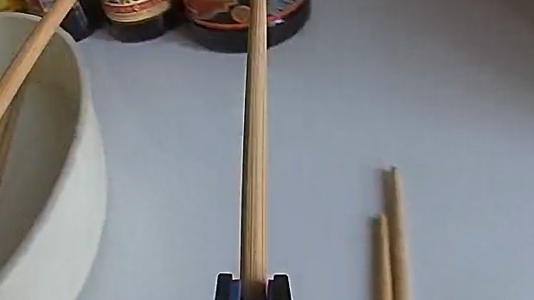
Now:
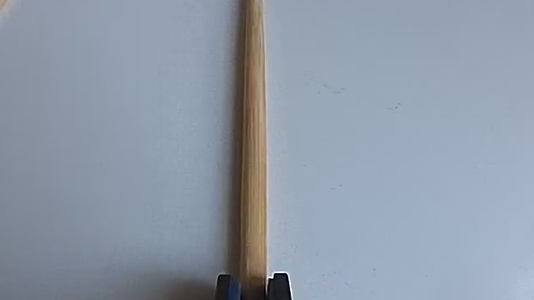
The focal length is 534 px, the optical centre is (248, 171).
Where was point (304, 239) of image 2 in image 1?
out of view
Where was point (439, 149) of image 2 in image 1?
out of view
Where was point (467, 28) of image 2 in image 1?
out of view
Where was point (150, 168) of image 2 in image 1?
out of view
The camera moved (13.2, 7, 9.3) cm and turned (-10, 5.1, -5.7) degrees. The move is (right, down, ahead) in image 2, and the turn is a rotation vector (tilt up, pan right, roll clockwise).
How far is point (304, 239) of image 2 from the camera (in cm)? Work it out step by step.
Match in image 1: out of view, so can't triangulate
Depth by eye ~ 13.7 cm
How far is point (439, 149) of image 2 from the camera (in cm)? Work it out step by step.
Match in image 1: out of view, so can't triangulate
Depth by eye ~ 15.0 cm
